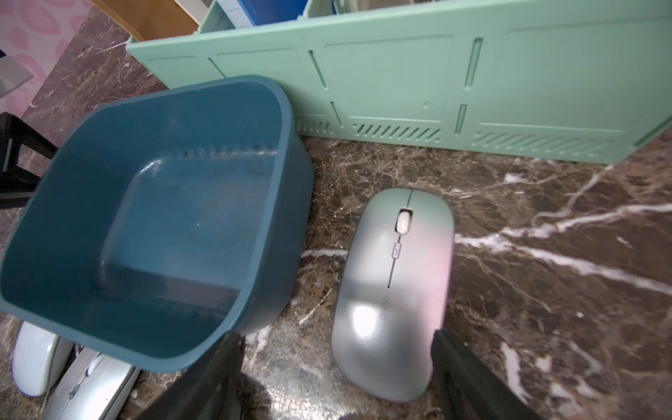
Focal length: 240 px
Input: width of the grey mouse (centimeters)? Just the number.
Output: 5.6
